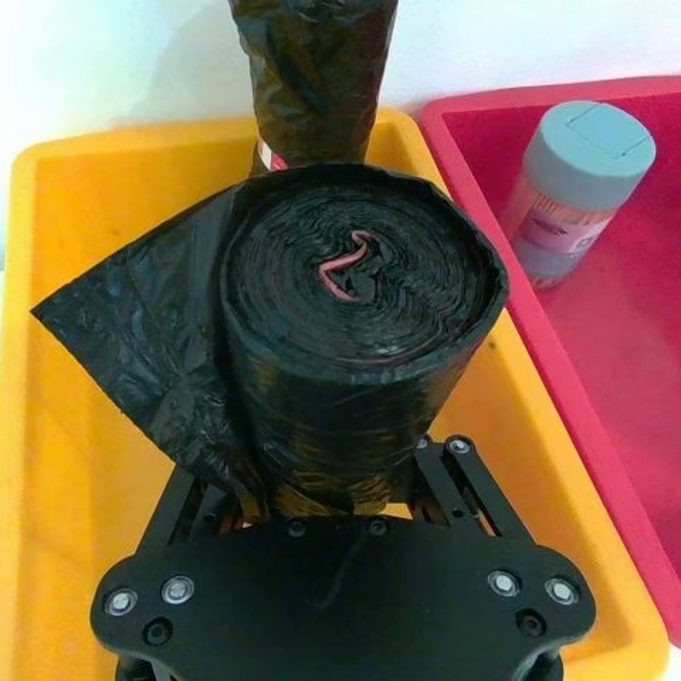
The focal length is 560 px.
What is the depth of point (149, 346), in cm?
10.1
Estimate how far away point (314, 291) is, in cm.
10.4
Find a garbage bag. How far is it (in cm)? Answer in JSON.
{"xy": [285, 334], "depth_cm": 9.8}
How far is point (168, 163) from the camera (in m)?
0.263
